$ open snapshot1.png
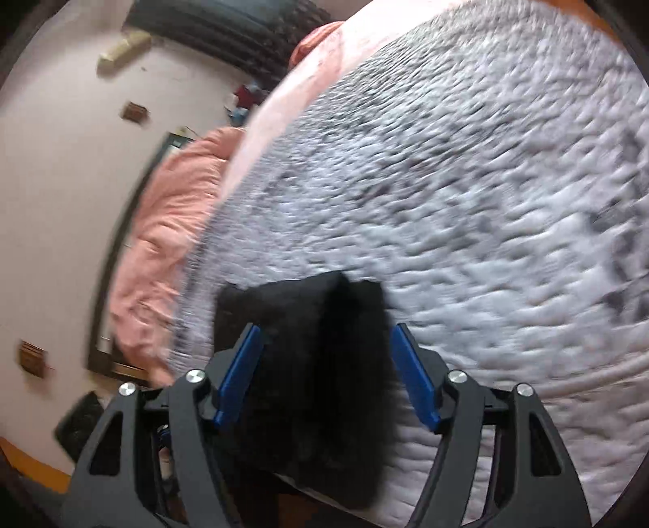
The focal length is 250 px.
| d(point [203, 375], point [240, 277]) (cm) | 46.3 |
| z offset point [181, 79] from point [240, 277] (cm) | 134.1 |
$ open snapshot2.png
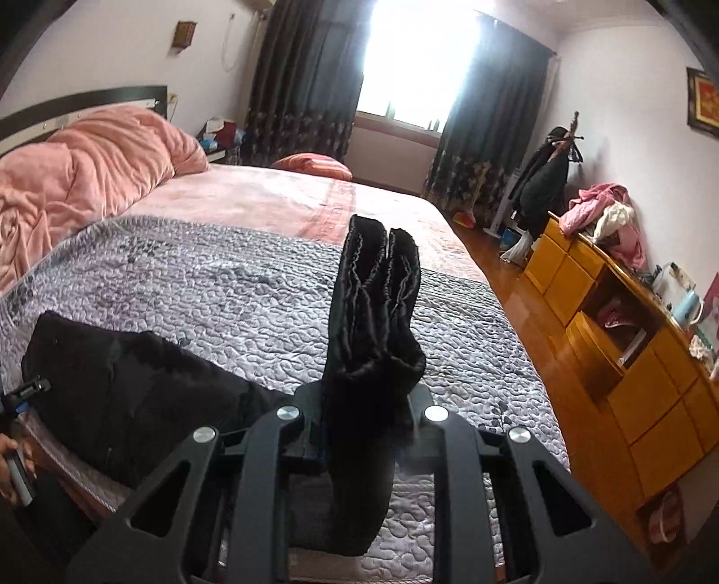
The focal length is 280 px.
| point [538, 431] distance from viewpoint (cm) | 41.5 |
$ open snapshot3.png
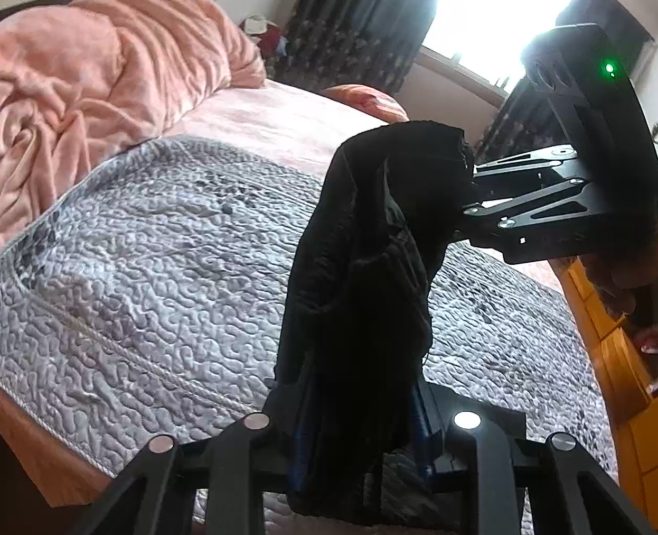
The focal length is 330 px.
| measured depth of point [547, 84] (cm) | 12.3 |
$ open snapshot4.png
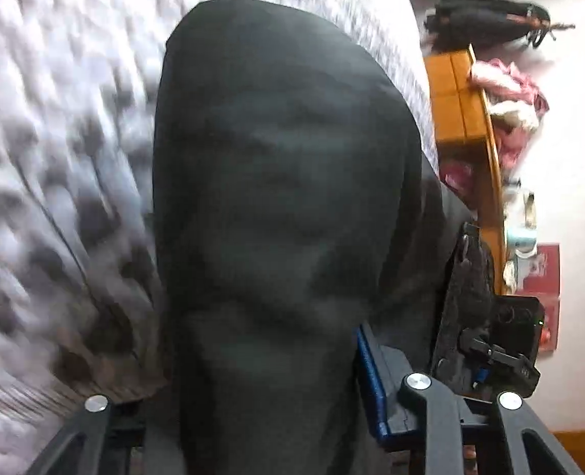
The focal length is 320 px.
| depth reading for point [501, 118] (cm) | 170.3 |
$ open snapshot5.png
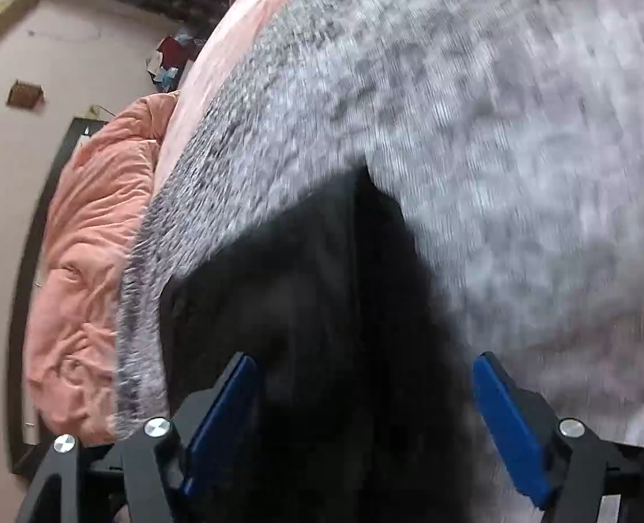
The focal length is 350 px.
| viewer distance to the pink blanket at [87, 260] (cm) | 89.0 |
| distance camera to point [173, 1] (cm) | 227.0 |
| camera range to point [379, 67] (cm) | 24.8 |
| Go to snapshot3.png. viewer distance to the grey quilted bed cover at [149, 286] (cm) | 43.8 |
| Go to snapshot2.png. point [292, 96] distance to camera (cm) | 245.6 |
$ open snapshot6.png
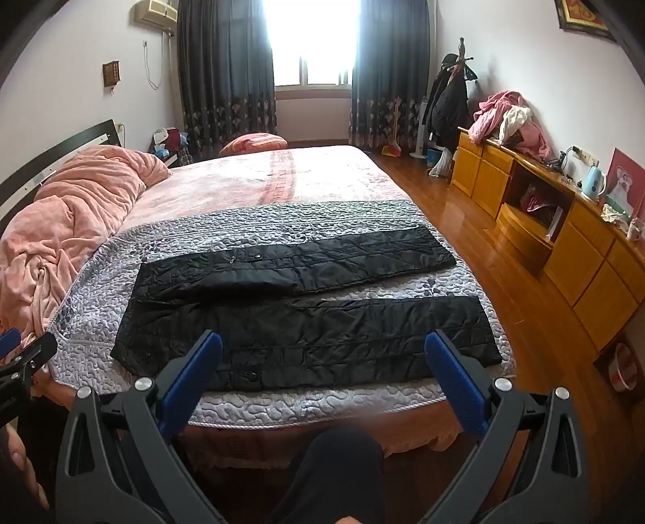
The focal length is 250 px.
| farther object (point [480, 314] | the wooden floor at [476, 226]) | wooden floor at [476, 226] |
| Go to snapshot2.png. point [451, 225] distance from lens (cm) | 304.3 |
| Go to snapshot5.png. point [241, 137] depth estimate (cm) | 45.5 |
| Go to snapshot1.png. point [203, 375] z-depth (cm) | 7.3 |
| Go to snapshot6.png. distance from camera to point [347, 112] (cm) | 294.4 |
